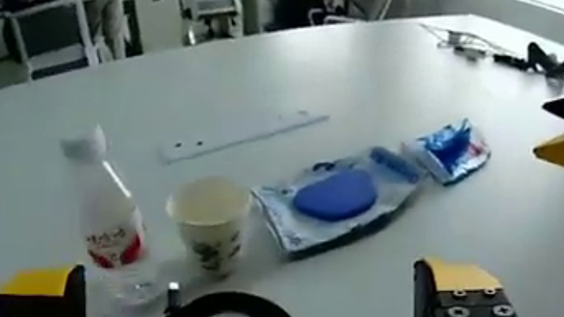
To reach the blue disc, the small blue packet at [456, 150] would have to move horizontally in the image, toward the left.
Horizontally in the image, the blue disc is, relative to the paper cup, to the right.
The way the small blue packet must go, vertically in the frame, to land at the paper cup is down.
